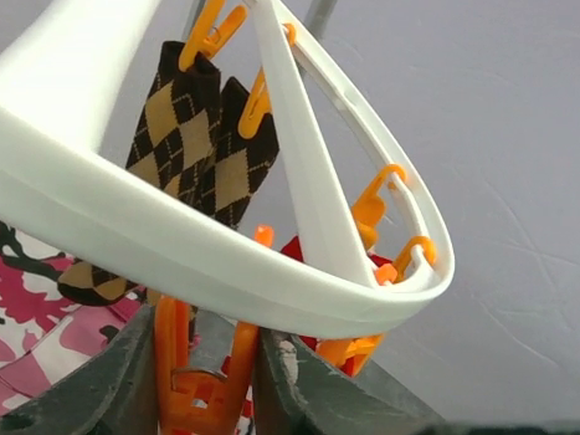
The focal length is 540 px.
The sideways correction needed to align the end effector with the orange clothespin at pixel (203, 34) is 0.3 cm to the left.
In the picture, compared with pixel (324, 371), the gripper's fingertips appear higher.
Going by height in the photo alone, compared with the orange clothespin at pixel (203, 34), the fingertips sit lower.
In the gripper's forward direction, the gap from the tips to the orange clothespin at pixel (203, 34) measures 25.7 cm.
